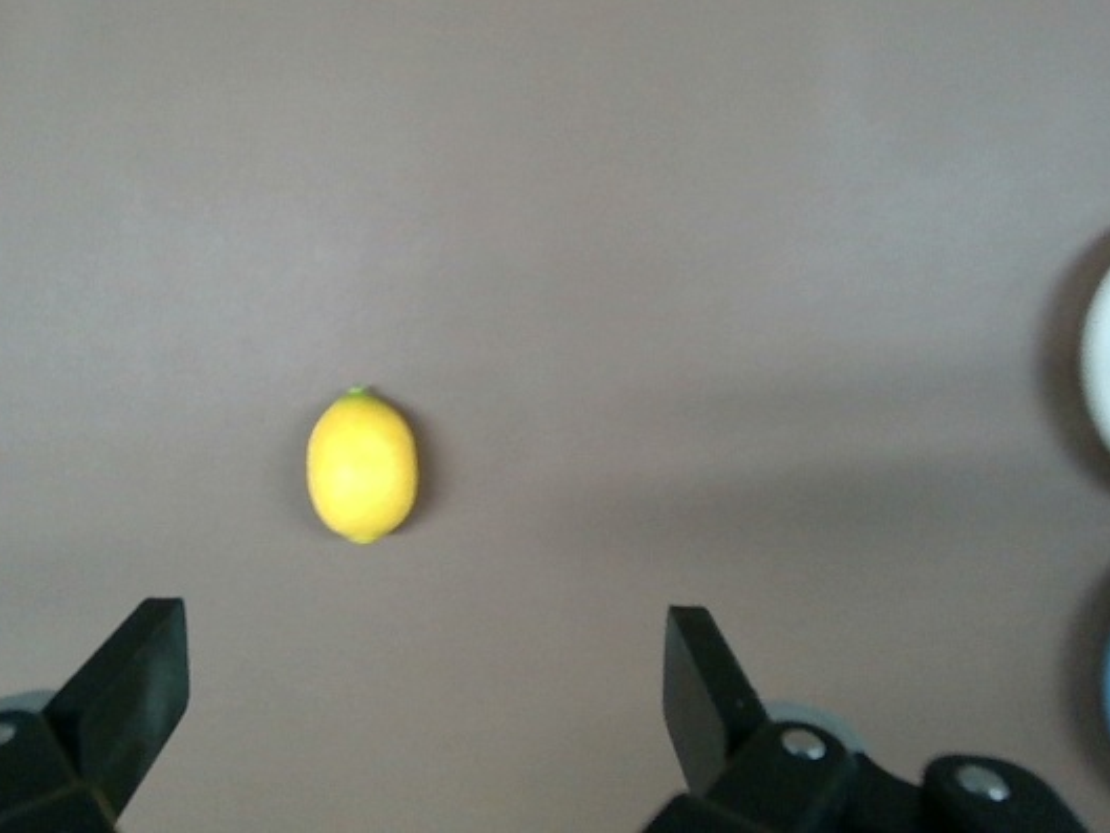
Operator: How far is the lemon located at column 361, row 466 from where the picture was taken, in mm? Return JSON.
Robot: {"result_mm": 468}
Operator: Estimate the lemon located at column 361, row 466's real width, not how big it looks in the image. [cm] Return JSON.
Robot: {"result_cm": 6.5}
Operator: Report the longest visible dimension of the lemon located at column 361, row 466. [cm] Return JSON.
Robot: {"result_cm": 9.3}
